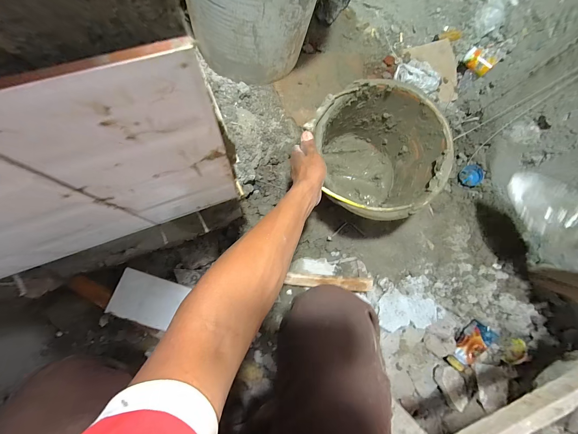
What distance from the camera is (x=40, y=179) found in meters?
0.166

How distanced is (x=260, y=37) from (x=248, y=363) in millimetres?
720

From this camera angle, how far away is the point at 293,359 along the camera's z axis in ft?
1.028

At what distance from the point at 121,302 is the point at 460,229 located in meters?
0.882

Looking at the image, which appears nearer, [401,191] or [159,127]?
[159,127]

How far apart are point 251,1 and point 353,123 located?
1.049ft

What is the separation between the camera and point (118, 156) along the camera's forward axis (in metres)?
0.172

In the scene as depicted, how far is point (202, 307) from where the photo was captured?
0.747 feet

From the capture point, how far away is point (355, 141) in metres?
0.674

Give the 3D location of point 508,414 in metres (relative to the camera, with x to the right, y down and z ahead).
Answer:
(0.324, 0.292, 0.374)

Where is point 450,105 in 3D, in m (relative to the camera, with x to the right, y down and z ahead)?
(0.485, -0.333, 0.758)

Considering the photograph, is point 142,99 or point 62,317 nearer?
point 142,99

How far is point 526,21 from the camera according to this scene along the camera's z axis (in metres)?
0.789

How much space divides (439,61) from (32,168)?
96.4 centimetres

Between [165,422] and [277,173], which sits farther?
[277,173]

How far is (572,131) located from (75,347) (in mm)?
1210

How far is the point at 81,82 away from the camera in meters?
0.114

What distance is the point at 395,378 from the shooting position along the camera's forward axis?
660mm

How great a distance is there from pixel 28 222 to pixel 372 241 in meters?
0.648

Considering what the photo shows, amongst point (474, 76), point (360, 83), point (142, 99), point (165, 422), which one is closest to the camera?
point (142, 99)

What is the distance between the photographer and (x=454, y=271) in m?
0.705

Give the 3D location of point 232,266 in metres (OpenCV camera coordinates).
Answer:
(-0.058, 0.051, 0.260)

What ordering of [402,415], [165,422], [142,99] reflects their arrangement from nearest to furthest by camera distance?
[142,99]
[165,422]
[402,415]
